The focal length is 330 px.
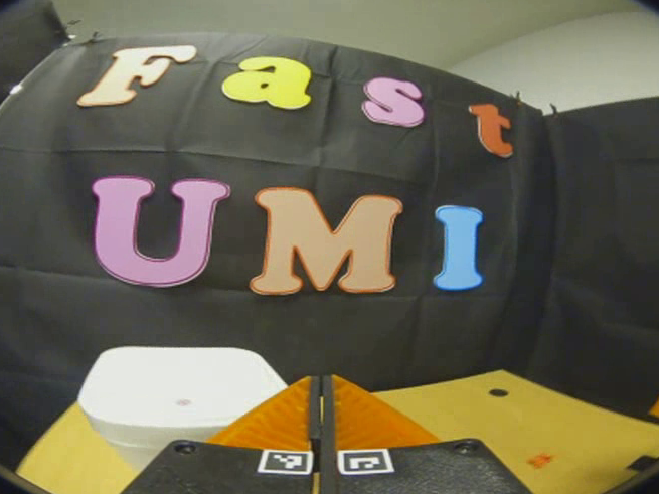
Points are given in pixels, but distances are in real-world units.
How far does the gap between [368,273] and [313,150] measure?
35.8cm

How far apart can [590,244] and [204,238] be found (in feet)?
3.79

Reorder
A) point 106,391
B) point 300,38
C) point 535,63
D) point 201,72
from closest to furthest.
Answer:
1. point 106,391
2. point 201,72
3. point 300,38
4. point 535,63

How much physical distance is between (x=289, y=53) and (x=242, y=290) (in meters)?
0.75

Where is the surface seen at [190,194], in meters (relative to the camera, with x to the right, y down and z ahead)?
(-0.298, -0.128, 0.627)

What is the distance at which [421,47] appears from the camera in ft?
5.49

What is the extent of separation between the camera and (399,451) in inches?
2.66

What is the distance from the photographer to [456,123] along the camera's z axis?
0.85 meters

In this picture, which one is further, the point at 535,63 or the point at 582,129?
the point at 535,63

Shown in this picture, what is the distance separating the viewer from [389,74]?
0.83 metres

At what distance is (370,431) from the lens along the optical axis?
8.8 centimetres

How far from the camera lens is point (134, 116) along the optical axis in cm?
59.6

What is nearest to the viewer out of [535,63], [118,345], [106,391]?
[106,391]

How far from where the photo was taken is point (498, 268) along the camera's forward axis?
85.0cm

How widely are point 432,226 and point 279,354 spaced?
0.53m

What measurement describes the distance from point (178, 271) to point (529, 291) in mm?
1019

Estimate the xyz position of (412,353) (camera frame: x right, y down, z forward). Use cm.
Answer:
(22.5, 32.8, 79.7)

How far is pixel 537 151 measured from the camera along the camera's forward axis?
0.91 m

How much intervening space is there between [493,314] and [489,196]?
1.315 ft

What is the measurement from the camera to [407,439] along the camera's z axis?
0.08m

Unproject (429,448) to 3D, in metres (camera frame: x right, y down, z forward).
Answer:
(0.028, 0.063, 0.068)

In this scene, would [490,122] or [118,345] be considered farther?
[490,122]
